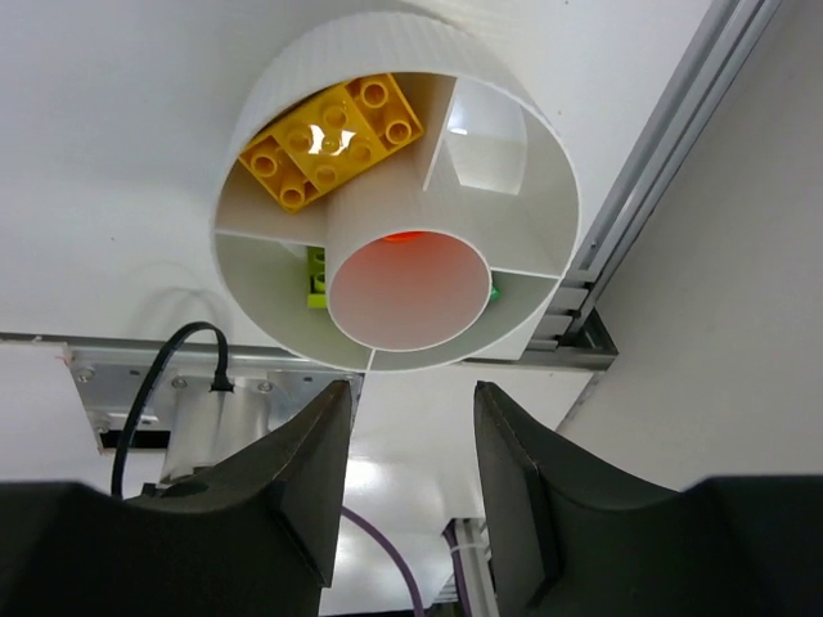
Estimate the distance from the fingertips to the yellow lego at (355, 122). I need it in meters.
About 0.10 m
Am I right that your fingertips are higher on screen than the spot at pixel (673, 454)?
Yes
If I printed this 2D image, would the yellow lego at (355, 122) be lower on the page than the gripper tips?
No
